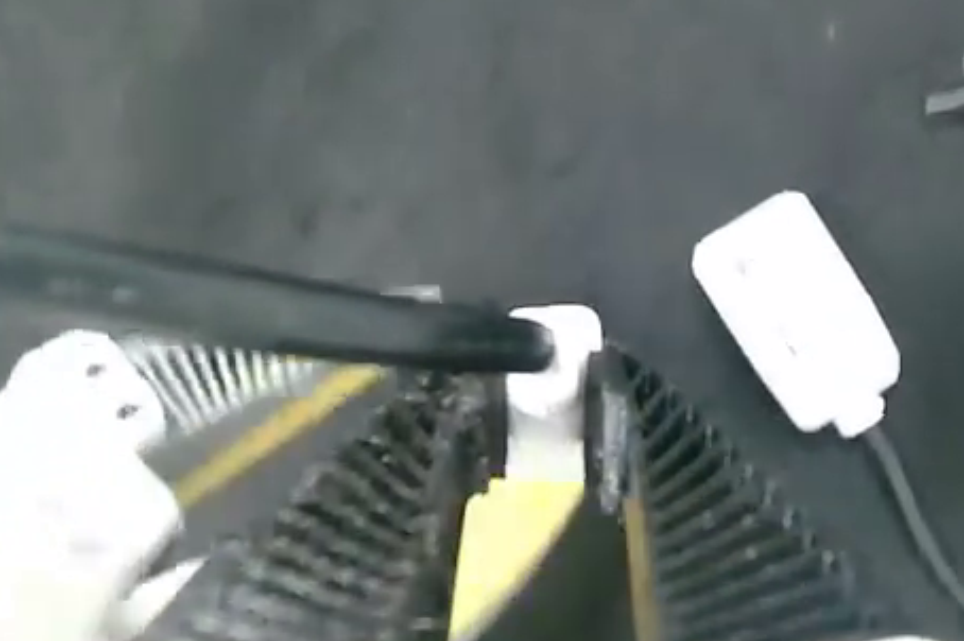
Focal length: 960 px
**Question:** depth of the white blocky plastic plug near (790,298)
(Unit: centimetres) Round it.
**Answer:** 22 centimetres.

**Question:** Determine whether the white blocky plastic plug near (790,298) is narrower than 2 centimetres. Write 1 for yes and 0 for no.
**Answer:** 0

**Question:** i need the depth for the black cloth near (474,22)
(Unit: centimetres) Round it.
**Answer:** 25 centimetres.

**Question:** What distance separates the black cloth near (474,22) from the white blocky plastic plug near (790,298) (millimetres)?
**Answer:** 106 millimetres.

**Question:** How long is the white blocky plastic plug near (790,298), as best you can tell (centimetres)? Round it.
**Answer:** 6 centimetres.

